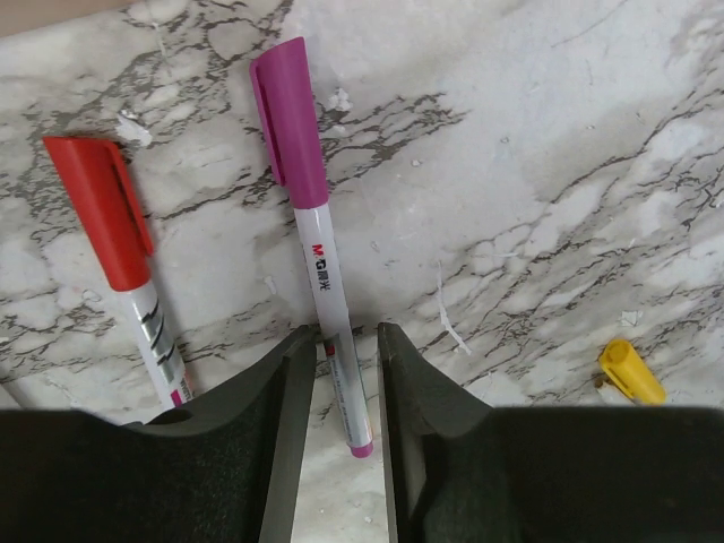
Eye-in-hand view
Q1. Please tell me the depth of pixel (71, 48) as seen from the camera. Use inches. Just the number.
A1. 4.1

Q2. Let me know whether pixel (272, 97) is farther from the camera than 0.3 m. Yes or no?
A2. no

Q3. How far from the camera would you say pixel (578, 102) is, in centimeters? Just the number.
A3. 13.9

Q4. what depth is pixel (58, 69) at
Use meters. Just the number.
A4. 0.106

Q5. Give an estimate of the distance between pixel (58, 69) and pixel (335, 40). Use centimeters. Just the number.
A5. 6.8

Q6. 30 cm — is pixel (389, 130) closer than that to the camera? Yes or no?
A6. yes

